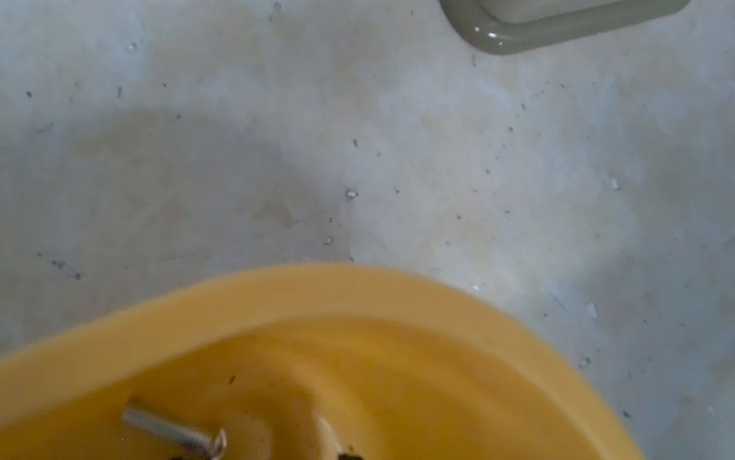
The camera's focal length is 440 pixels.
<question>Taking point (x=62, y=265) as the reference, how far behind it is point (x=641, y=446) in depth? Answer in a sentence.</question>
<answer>The depth gap between point (x=62, y=265) and the farther point (x=641, y=446) is 2.5in.</answer>
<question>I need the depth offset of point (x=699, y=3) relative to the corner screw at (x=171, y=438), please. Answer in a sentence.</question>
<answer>With the corner screw at (x=171, y=438) set to zero depth, point (x=699, y=3) sits at 4.5in.</answer>
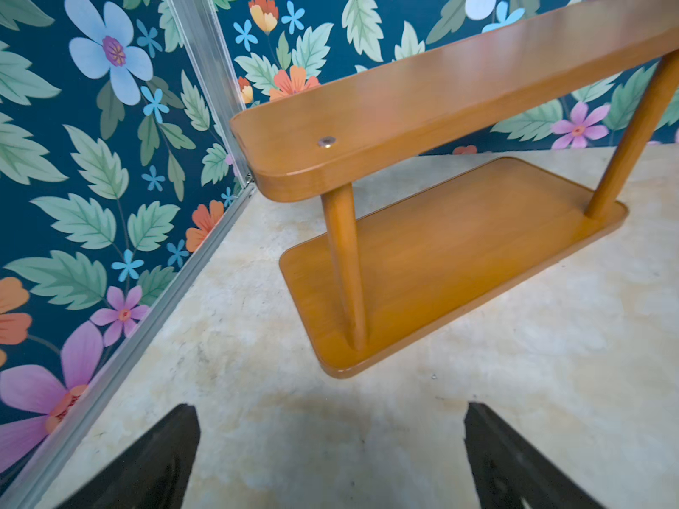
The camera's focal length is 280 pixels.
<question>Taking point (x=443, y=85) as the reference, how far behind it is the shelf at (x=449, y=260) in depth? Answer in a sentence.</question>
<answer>The depth gap between point (x=443, y=85) and the farther shelf at (x=449, y=260) is 4.3in.</answer>
